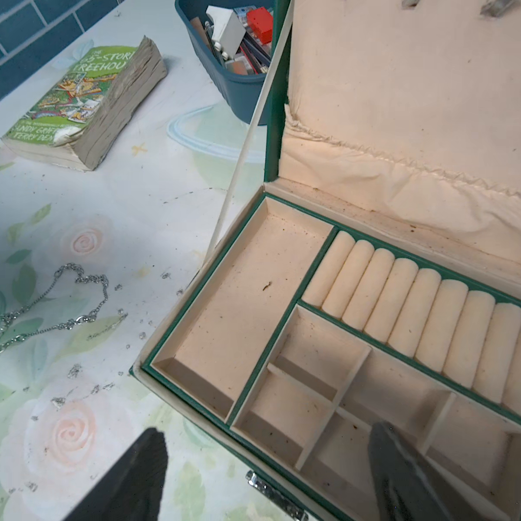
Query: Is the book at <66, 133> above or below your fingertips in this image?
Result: Above
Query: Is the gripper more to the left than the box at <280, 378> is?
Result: Yep
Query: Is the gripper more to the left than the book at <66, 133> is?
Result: Nope
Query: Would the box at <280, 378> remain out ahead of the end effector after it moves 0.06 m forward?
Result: Yep
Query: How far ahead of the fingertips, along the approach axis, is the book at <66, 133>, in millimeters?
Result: ~304 mm
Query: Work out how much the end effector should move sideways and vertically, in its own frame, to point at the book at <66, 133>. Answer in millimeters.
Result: Left by 227 mm and up by 69 mm
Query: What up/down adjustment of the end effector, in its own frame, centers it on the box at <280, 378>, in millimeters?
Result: Down by 58 mm
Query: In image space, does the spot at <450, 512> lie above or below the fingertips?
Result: Below
